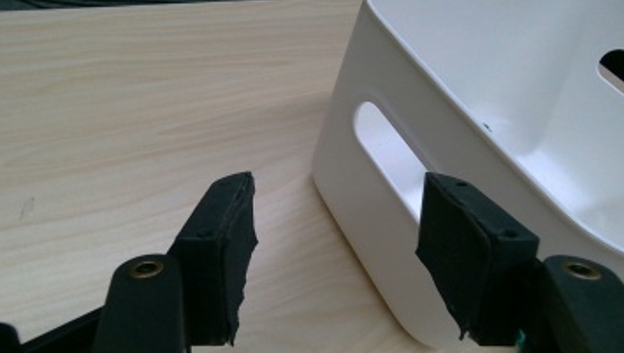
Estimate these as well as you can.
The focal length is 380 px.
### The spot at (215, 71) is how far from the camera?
35.1cm

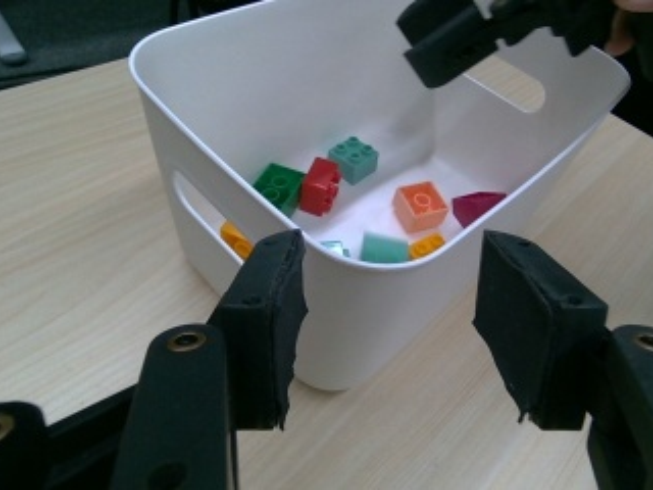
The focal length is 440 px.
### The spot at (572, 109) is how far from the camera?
30.1cm

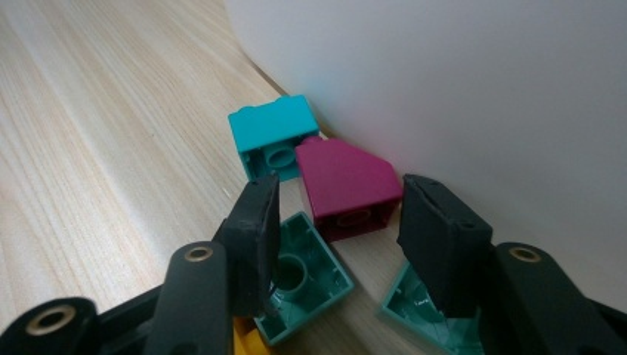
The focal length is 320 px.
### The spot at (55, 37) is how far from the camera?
19.8cm

